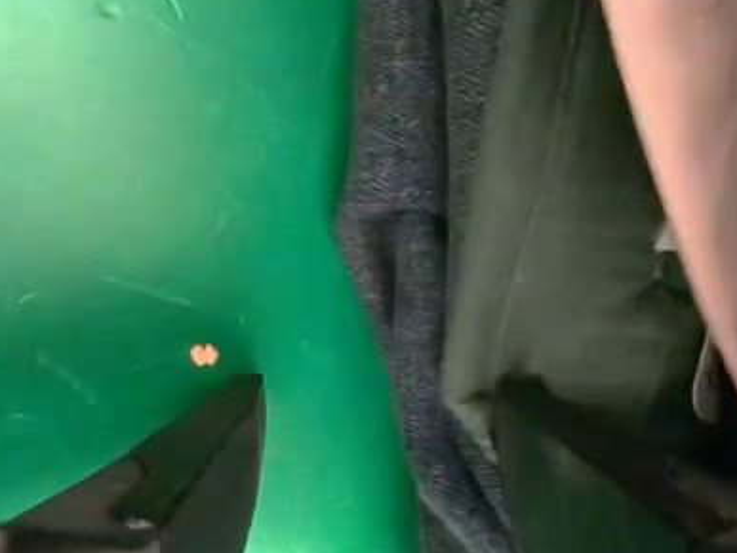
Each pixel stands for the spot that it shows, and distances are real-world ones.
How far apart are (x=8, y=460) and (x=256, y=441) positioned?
0.037m

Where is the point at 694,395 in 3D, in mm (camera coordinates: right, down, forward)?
(53, 20, 106)

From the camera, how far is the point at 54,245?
8.5cm

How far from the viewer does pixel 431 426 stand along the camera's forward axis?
0.113 metres

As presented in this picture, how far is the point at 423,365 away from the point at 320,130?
0.153ft

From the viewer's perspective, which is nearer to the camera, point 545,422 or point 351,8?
point 545,422

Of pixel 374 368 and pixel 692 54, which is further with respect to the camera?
pixel 374 368

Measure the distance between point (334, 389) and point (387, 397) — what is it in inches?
0.62

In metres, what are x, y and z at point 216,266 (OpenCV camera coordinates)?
(-0.026, -0.002, 0.104)

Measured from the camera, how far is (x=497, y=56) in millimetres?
93

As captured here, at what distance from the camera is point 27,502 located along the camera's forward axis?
8.7 centimetres

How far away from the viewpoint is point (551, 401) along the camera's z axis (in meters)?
0.094

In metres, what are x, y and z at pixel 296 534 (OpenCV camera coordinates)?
(-0.015, 0.052, 0.123)

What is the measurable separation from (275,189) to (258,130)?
0.011m

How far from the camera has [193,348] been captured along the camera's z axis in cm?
10.2

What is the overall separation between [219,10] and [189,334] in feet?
0.174

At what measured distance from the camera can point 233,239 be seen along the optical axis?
0.344 feet

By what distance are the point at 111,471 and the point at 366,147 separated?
69 millimetres

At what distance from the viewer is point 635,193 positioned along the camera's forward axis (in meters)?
0.099

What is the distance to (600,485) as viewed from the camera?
7.1 cm
